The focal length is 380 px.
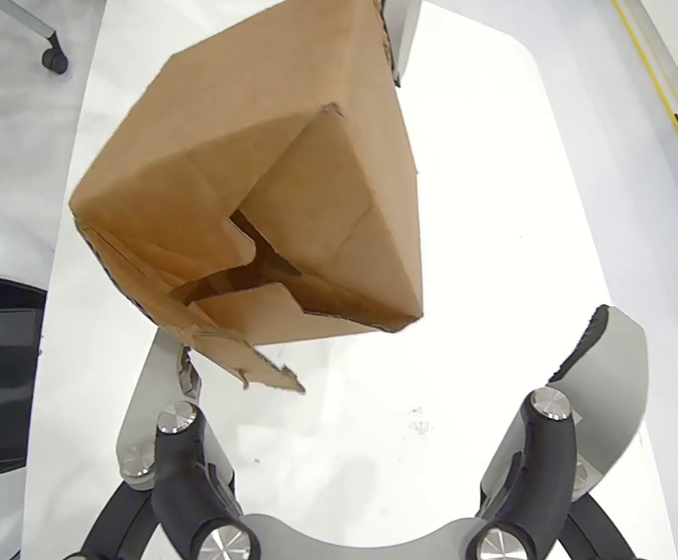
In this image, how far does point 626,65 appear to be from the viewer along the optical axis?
2149 mm

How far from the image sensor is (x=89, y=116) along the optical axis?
1.115 ft

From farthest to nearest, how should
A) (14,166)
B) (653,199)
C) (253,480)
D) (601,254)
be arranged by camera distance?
1. (653,199)
2. (601,254)
3. (14,166)
4. (253,480)

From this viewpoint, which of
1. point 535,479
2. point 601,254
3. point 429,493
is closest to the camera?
point 535,479

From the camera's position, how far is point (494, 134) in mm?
499

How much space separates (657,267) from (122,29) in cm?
202.1

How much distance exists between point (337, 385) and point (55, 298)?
0.708ft

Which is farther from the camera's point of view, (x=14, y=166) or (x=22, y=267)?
(x=14, y=166)

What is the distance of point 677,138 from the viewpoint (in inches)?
80.77

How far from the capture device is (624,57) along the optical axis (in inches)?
85.87

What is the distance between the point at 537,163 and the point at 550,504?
1.776 ft

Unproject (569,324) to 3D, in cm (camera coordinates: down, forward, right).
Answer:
(5.7, 41.9, 27.0)

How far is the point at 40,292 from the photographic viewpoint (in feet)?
2.061

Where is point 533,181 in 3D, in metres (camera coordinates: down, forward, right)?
(-0.129, 0.489, 0.256)

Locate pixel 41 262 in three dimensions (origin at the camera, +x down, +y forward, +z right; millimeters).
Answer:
(-24, 649, -490)

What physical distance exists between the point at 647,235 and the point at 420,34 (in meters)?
1.709

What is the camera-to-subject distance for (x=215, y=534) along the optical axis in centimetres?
5.9

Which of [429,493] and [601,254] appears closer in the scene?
[429,493]

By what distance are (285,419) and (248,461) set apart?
39 millimetres

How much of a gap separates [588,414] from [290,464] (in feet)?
0.850

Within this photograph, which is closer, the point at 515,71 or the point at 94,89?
the point at 94,89

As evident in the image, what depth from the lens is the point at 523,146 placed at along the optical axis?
50.9 centimetres

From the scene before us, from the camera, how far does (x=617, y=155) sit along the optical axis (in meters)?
1.750
